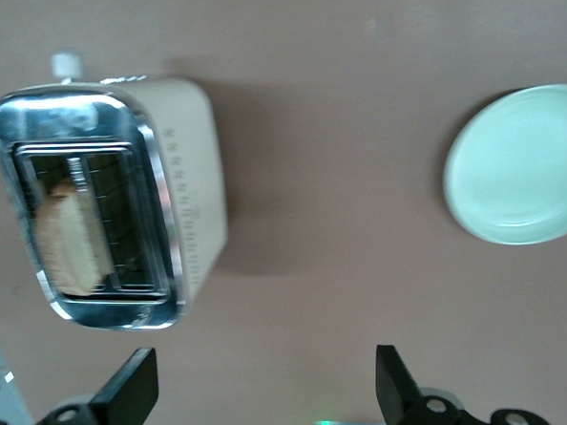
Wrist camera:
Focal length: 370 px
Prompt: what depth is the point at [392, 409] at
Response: ~4.8 inches

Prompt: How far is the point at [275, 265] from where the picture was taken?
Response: ~21.8 inches

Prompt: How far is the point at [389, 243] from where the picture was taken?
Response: ~20.4 inches

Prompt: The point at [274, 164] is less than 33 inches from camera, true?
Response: yes

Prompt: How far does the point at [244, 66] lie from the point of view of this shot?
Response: ~17.7 inches

